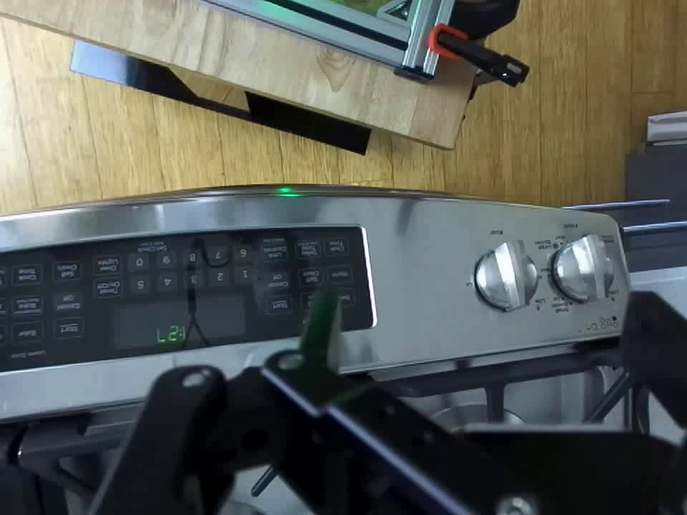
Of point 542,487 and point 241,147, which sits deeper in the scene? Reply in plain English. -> Given point 542,487 and point 241,147, the farther one from the lens is point 241,147.
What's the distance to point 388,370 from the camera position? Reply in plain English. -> Point 388,370 has a depth from the camera of 0.41 meters.
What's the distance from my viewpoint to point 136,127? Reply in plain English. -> The estimated depth of point 136,127 from the camera is 1.28 meters.
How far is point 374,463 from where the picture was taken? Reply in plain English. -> In this image, the depth of point 374,463 is roughly 0.08 meters.
